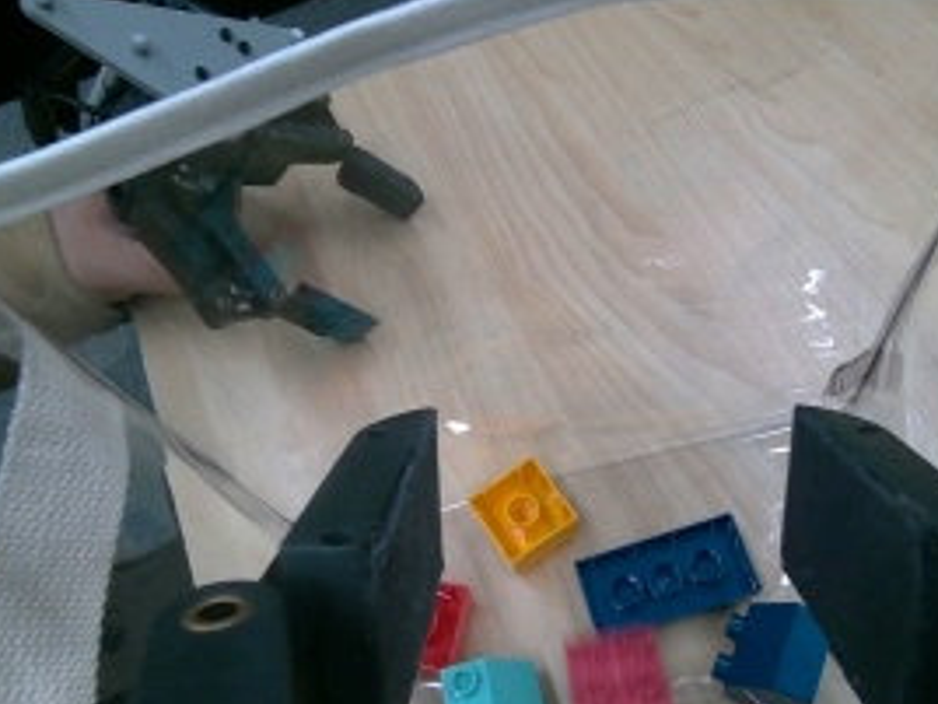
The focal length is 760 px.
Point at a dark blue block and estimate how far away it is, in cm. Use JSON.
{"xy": [680, 576], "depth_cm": 28.3}
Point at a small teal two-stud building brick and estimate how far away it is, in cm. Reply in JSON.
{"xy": [495, 691], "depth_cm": 25.4}
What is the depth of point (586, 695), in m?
0.27
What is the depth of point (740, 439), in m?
0.32
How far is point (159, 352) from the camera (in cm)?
37.1
